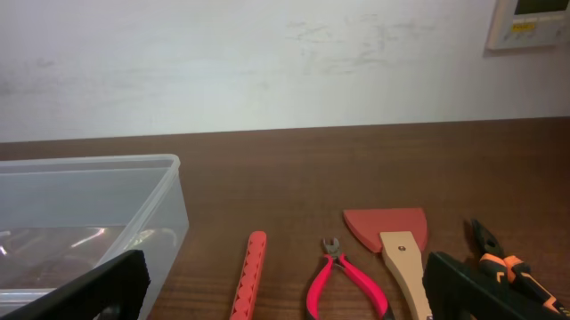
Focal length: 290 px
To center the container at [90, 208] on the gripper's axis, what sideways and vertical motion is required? left: 25.5 centimeters and down: 14.5 centimeters
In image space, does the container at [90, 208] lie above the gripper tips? yes
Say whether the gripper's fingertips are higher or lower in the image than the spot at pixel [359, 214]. lower
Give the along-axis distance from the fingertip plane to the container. 24.3 centimeters
